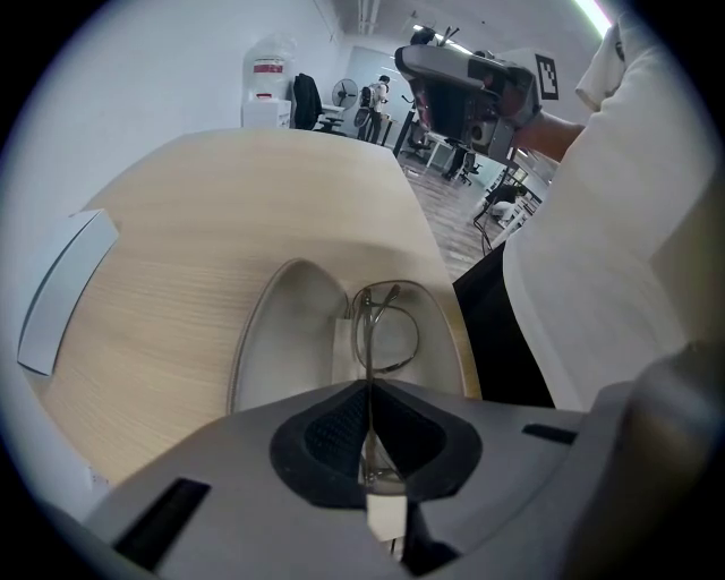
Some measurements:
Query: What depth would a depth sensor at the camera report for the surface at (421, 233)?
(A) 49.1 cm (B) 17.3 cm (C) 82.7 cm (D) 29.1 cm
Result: (D) 29.1 cm
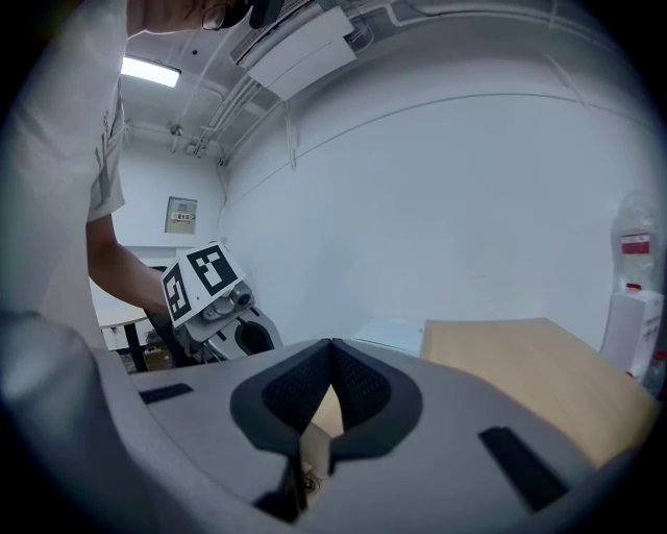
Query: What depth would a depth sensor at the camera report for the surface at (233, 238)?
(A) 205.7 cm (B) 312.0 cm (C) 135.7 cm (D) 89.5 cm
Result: (A) 205.7 cm
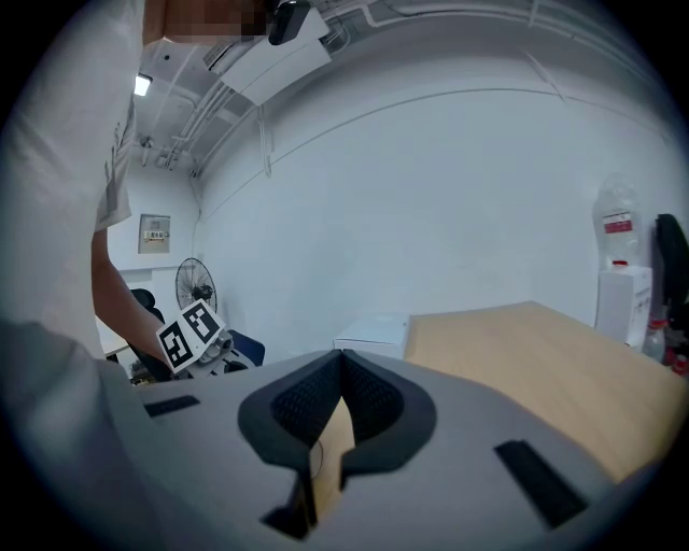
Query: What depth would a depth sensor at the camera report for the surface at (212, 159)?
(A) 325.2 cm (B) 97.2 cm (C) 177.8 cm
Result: (C) 177.8 cm
